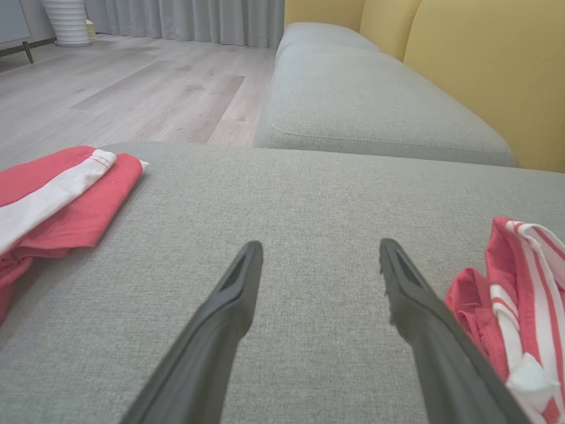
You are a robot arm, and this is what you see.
**Question:** Please identify which of the spot at [218, 56] and the yellow backrest at [537, 71] is nearest the camera. Use a full sentence.
**Answer:** Between the spot at [218, 56] and the yellow backrest at [537, 71], the one more in the foreground is the yellow backrest at [537, 71].

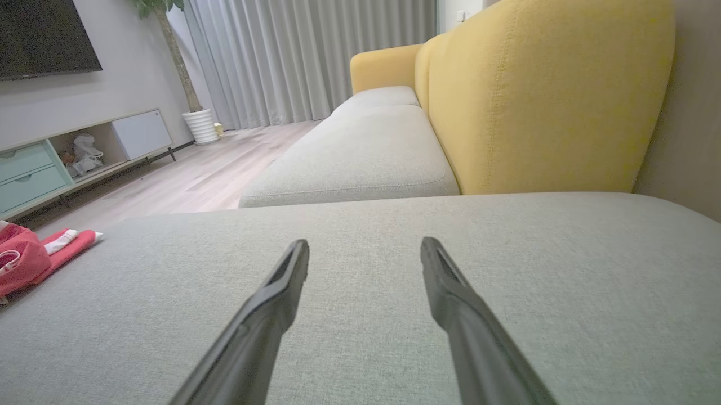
**Question:** Please identify which of the spot at [385, 161] and the low cabinet at [57, 163] is nearest the camera. Use a full sentence.
**Answer:** Between the spot at [385, 161] and the low cabinet at [57, 163], the one more in the foreground is the spot at [385, 161].

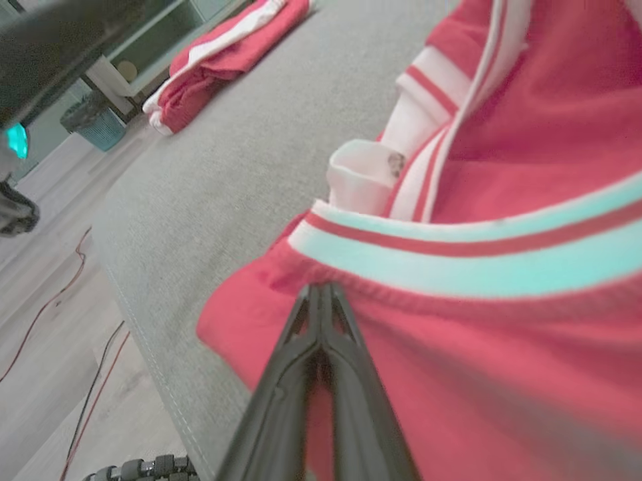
**Question:** Please identify which of the spot at [269, 52] and the spot at [183, 318] is nearest the camera. Use a full sentence.
**Answer:** Between the spot at [269, 52] and the spot at [183, 318], the one more in the foreground is the spot at [183, 318].

